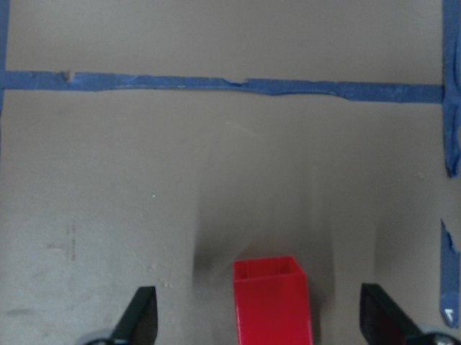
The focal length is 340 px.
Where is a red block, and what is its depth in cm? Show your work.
Pixel: (272, 310)
Edge pixels: (236, 306), (308, 299)
Apparent span = √((308 − 236)² + (306 − 299)²) = 72 px
True span ≈ 3.0 cm
Depth = focal length × true span ÷ apparent span = 340 × 3.0 ÷ 72 = 14.2 cm
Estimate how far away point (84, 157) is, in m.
0.173
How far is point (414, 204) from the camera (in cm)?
17.3
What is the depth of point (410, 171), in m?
0.173
